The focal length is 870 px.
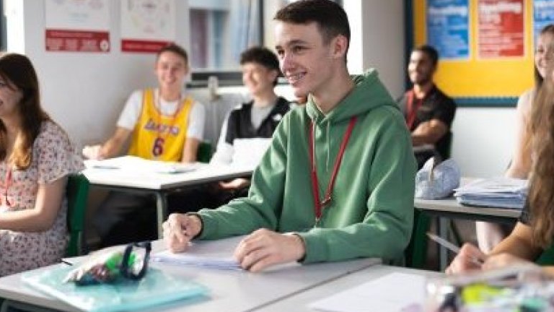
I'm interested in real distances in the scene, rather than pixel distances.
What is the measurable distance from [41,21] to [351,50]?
9.35 ft

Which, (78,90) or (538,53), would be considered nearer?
(538,53)

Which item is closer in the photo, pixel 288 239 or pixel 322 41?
pixel 288 239

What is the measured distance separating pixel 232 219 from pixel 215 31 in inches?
183

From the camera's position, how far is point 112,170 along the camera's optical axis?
14.3ft

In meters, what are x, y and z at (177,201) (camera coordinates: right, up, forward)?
(-0.55, -0.25, 4.82)

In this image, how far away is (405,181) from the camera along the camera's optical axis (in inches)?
84.2

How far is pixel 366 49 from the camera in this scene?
710cm

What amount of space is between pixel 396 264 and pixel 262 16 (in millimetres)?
4994

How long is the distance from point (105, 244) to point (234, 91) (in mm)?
1638

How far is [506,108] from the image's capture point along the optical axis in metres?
7.00

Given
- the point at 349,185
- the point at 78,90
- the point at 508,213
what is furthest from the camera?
the point at 78,90

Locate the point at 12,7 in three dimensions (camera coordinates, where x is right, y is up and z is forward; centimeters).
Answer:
(-147, 82, 493)

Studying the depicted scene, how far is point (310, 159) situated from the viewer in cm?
233

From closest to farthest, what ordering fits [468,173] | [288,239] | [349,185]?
1. [288,239]
2. [349,185]
3. [468,173]

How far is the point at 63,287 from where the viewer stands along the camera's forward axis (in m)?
1.75

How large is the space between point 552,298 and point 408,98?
471cm

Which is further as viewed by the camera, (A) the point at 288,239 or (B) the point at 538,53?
(B) the point at 538,53

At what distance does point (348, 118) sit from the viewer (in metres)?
2.29

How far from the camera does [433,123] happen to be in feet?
18.2

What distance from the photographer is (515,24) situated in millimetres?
6918

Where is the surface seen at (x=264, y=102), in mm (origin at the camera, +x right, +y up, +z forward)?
(-72, 307, 5065)

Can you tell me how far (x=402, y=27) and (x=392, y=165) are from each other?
18.2 feet
